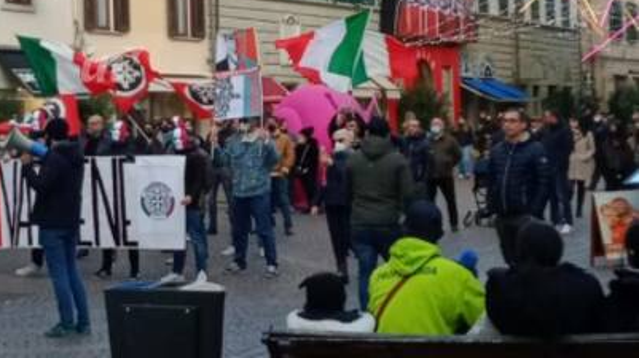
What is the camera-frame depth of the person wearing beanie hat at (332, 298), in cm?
767.6
